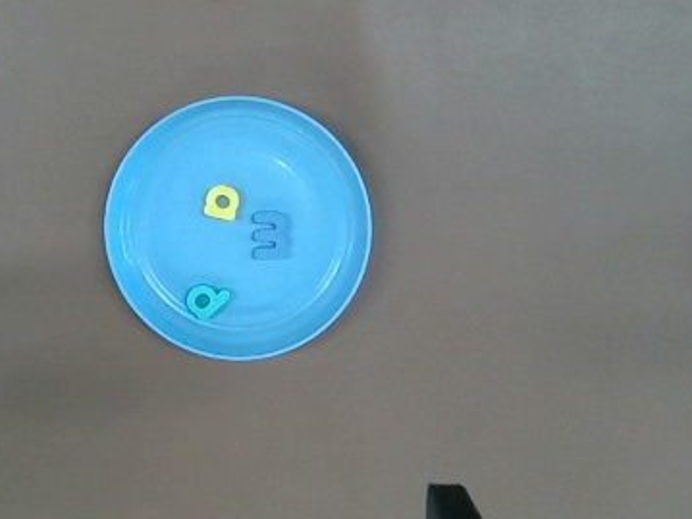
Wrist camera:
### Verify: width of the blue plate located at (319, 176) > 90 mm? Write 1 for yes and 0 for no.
1

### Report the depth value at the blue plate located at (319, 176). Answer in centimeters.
It's roughly 56.7 cm from the lens.

